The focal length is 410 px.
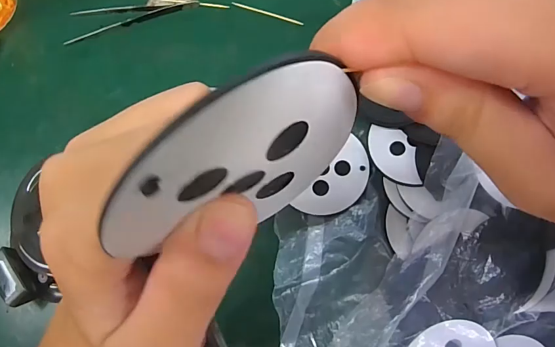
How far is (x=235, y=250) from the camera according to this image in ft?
0.295

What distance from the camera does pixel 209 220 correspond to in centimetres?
8.5

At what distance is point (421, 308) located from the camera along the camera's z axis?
22.3 centimetres

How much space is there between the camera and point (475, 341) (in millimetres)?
210

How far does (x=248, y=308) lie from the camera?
249 millimetres

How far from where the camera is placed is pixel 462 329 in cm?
21.4
